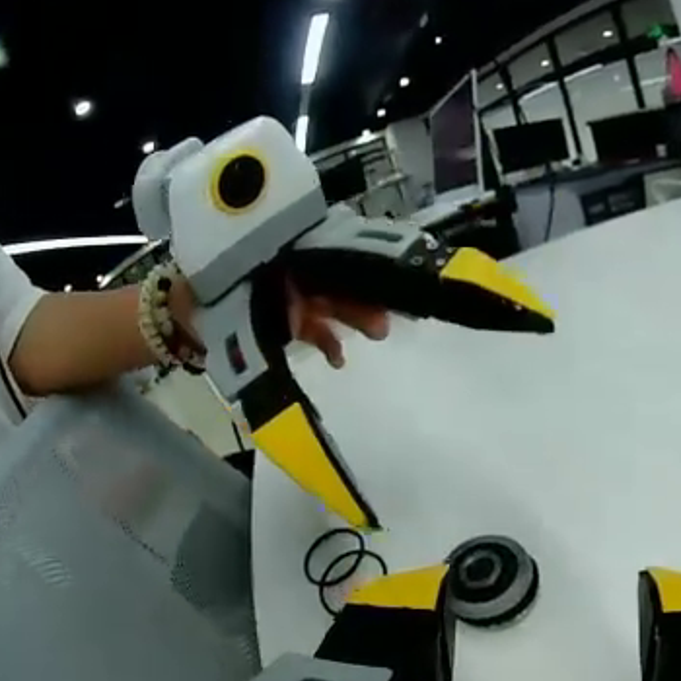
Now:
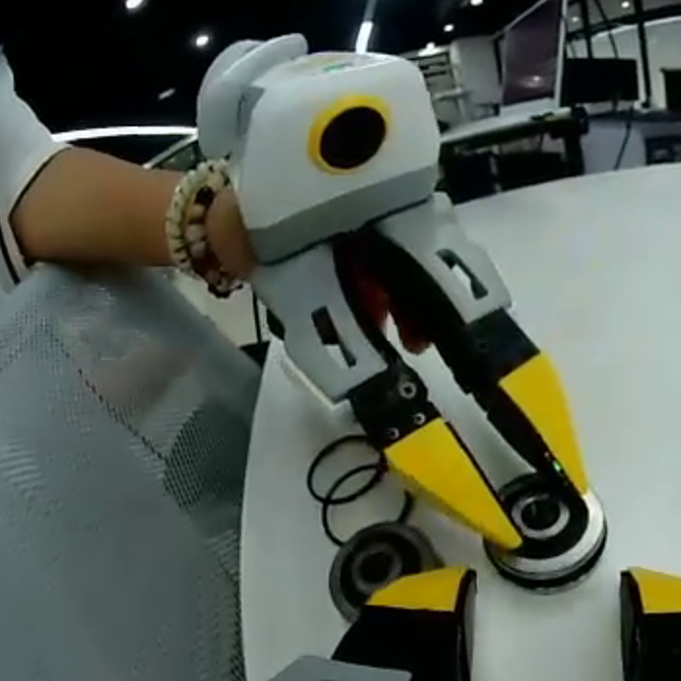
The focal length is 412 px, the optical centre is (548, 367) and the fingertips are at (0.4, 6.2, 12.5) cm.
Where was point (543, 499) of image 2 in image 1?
[483, 556]
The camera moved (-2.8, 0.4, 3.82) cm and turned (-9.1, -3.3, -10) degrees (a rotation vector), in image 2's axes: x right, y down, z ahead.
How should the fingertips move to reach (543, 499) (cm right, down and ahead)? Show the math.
Same point in image 1: (483, 556)
Lens distortion: too large to triangulate
Depth by eye ~ 13.5 cm
Right of the camera ~ -0.1 cm
Down from the camera ~ 4.5 cm
From the fingertips = (right, down, depth) - fingertips = (-0.1, 4.5, 13.5) - (0.4, 6.2, 12.5) = (-0.5, -1.7, 1.0) cm
Would the fingertips close on that exact spot? maybe
